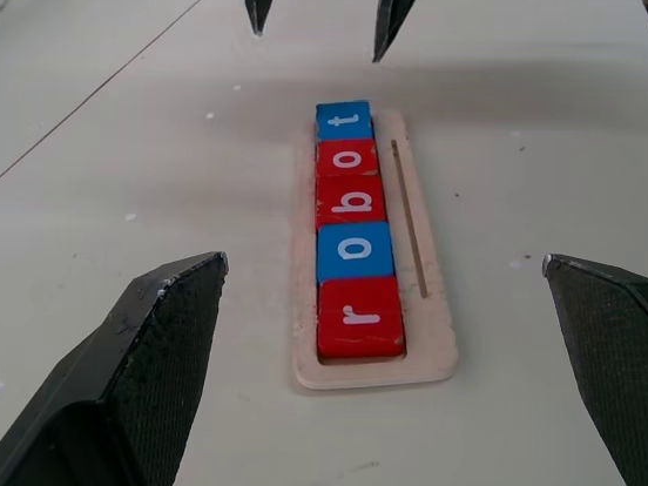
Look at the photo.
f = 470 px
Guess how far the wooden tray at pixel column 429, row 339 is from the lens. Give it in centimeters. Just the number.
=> 16.6
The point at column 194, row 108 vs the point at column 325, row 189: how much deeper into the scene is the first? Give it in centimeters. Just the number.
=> 7.0
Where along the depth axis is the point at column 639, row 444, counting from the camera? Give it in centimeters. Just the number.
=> 7.0
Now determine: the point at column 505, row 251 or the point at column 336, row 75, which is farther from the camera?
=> point at column 336, row 75
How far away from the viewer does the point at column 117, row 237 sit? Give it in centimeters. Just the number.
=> 21.5
